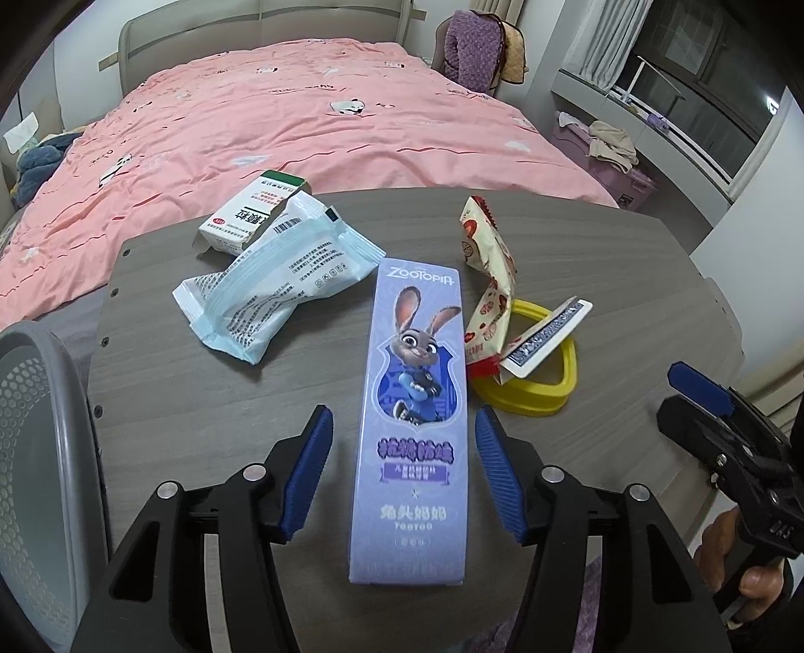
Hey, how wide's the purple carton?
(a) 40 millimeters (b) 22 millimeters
a
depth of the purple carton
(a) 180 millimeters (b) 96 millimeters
b
